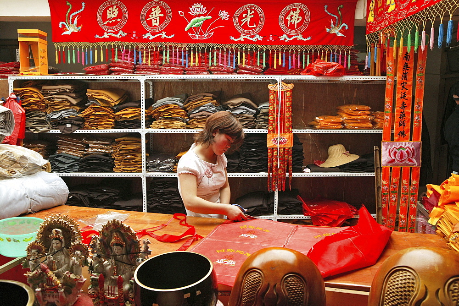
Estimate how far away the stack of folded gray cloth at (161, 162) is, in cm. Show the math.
Edge pixels: (146, 162), (177, 162)
True size ≈ 32.7 cm
Size in pixels = 177 − 146 = 31 px
Focal length ≈ 350 px
Distance from the camera = focal length × true size ÷ size in pixels = 350 × 32.7 ÷ 31 = 369.2 cm
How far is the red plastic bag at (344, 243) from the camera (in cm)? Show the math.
Edge pixels: (322, 277), (386, 227)
True size ≈ 28.5 cm
Size in pixels = √((386 − 322)² + (277 − 227)²) = 81 px
Distance from the camera = focal length × true size ÷ size in pixels = 350 × 28.5 ÷ 81 = 123.1 cm
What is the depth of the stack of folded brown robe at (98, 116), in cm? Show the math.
Edge pixels: (82, 115), (114, 115)
True size ≈ 34.3 cm
Size in pixels = 114 − 82 = 32 px
Distance from the camera = focal length × true size ÷ size in pixels = 350 × 34.3 ÷ 32 = 375.2 cm
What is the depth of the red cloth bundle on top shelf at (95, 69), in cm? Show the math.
Edge pixels: (83, 69), (109, 69)
True size ≈ 26.7 cm
Size in pixels = 109 − 83 = 26 px
Distance from the camera = focal length × true size ÷ size in pixels = 350 × 26.7 ÷ 26 = 359.4 cm
